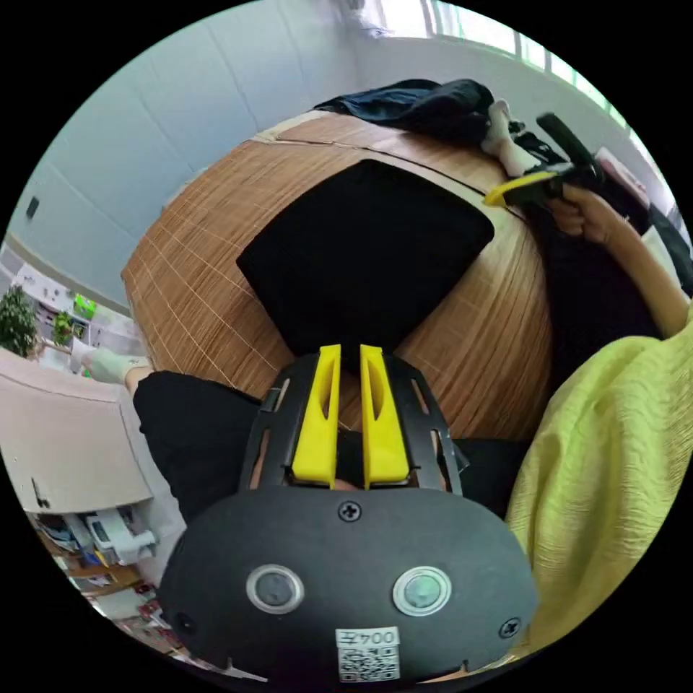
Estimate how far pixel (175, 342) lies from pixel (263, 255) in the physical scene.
Approximately 303 mm.
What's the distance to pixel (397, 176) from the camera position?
Its depth is about 297 mm.
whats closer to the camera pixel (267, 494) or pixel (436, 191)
Pixel (267, 494), I think.
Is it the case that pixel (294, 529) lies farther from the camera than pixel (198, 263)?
No
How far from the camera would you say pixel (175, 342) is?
Depth: 368 mm.
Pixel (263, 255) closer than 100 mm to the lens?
No
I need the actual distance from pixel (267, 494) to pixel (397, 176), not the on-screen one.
~466 mm
